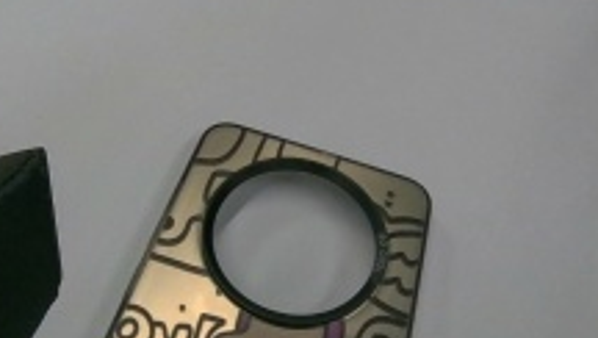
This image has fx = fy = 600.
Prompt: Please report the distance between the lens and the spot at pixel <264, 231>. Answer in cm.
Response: 19.4 centimetres

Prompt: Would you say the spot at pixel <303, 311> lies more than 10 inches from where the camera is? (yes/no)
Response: No

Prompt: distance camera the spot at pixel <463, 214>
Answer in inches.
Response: 8.2 inches

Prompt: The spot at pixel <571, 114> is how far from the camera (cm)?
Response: 24.3 centimetres

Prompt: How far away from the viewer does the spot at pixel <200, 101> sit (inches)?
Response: 8.7 inches

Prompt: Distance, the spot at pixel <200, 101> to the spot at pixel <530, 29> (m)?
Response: 0.153 metres

